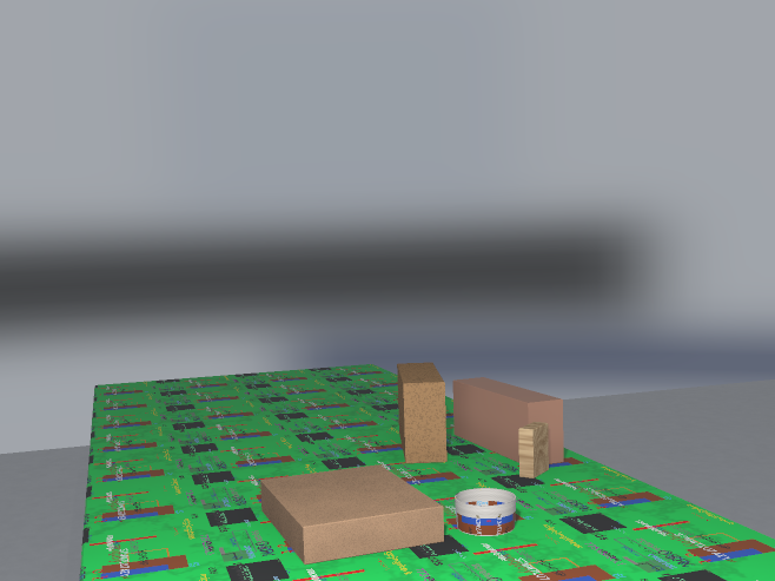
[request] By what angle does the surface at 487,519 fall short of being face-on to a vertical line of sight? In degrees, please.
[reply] 87°
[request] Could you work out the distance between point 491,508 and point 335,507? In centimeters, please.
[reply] 13.5cm
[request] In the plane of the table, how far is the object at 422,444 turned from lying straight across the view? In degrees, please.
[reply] 88°
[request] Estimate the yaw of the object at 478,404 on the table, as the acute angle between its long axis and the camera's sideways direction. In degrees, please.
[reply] 68°
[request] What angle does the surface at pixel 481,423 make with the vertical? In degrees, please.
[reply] 0°
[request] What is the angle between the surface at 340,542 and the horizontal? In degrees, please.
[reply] 90°
